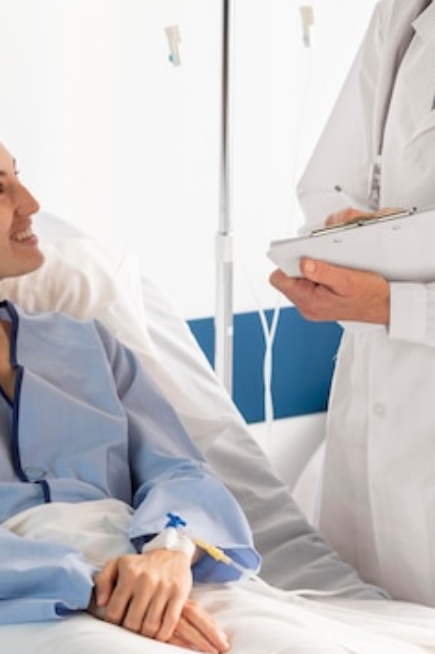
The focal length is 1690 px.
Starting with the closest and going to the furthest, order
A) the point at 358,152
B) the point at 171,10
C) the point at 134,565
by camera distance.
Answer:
the point at 134,565
the point at 358,152
the point at 171,10

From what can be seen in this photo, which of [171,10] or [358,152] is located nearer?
[358,152]

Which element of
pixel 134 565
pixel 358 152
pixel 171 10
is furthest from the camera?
pixel 171 10

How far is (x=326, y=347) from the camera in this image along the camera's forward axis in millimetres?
3644

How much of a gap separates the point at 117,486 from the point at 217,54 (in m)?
1.22

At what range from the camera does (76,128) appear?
3.16 m

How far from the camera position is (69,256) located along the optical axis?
8.79 ft

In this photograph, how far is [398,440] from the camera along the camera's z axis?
7.66ft

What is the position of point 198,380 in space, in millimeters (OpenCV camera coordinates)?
(-30, 86, 2709)

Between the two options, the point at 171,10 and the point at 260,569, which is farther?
the point at 171,10

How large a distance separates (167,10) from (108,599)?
1.48 metres

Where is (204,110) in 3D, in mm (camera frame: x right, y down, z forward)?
(-26, -429, 3333)

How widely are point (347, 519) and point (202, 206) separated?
1058 mm

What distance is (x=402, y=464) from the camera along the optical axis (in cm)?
233

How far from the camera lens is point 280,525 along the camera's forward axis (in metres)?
2.53

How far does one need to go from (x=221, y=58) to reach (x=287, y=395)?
0.84 metres

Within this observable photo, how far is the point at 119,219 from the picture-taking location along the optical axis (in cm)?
327

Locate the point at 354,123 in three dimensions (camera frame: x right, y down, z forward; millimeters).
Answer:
(201, -298, 2466)

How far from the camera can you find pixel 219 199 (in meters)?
3.12

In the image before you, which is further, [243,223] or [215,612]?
[243,223]

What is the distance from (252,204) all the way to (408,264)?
127cm

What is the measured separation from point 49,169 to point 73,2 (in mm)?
311

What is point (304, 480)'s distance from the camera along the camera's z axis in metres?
3.62
